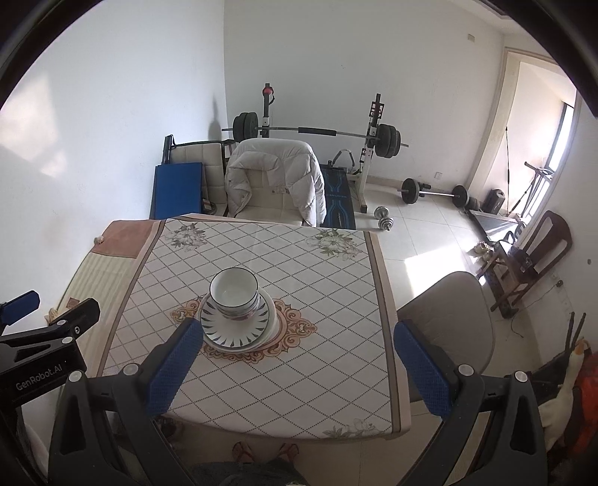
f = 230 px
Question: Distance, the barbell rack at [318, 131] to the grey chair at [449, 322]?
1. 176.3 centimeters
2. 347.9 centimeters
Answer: 1.

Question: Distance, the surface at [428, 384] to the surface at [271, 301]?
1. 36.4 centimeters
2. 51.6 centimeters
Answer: 2.

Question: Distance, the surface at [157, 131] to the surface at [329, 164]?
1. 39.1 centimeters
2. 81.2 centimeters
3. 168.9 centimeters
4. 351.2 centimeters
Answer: 3.

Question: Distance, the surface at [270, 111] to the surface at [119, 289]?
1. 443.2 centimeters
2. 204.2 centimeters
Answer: 2.

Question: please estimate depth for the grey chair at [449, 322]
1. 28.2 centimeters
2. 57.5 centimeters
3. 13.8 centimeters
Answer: 2.

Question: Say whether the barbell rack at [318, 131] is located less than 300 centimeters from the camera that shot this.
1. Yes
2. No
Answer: 1.

